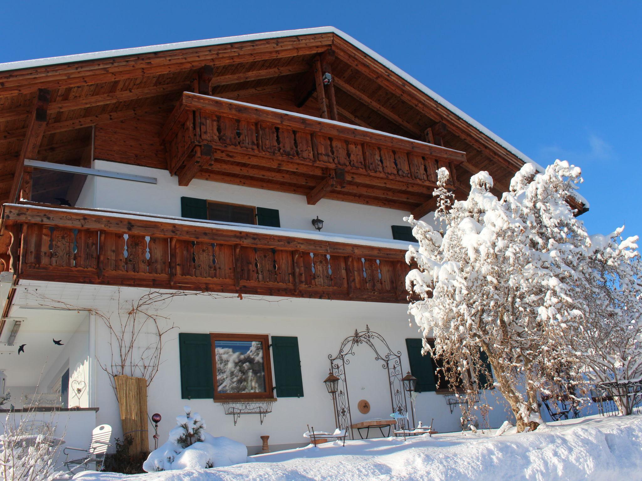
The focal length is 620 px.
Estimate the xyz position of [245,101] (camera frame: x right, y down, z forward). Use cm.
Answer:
(-182, -338, 1515)

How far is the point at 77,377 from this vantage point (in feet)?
37.9

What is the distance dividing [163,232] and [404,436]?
5.04 metres

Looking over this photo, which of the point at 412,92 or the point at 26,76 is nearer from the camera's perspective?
the point at 26,76

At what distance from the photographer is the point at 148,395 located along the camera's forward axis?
1083cm

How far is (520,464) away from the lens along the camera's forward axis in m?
7.10

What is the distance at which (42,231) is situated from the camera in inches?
372

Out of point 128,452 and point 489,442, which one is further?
point 128,452

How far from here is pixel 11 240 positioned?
954 cm

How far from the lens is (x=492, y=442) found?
7332mm

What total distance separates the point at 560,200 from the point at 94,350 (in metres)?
7.93

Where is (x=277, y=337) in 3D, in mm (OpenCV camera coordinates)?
(-875, 1947, 12477)

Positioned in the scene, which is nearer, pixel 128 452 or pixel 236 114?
pixel 128 452

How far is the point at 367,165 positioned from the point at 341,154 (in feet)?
2.19

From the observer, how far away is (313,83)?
1516 centimetres

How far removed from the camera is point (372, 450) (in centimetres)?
855

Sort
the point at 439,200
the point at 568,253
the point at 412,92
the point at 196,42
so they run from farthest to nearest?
the point at 412,92
the point at 196,42
the point at 439,200
the point at 568,253

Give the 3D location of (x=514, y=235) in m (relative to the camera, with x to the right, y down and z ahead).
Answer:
(2.72, -0.06, 8.79)

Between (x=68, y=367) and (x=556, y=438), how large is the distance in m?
9.53

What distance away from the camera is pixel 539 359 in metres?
9.01

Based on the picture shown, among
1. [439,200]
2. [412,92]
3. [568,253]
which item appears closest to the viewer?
[568,253]

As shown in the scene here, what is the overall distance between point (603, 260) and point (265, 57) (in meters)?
8.21

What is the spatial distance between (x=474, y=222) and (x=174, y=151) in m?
6.83
